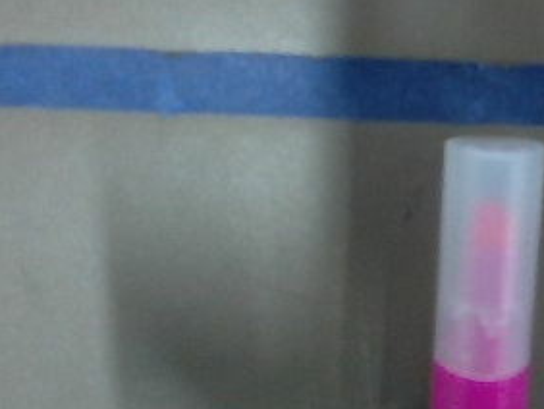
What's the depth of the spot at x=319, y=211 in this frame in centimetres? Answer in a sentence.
Its depth is about 15.9 cm.
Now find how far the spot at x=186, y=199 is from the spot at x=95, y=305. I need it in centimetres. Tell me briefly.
Somewhere around 2.7 cm.
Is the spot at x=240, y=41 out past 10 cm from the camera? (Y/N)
Y
